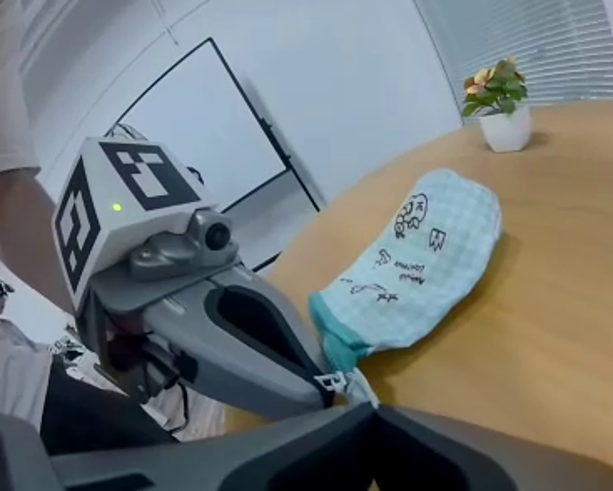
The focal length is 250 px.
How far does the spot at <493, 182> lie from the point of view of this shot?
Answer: About 27.5 centimetres
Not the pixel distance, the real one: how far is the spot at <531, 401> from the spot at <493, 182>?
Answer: About 29.3 centimetres
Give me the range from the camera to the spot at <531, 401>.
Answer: About 7.6 centimetres
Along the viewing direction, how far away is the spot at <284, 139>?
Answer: About 169.1 centimetres
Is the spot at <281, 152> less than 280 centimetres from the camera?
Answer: Yes
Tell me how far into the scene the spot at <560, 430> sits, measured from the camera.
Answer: About 5.7 centimetres
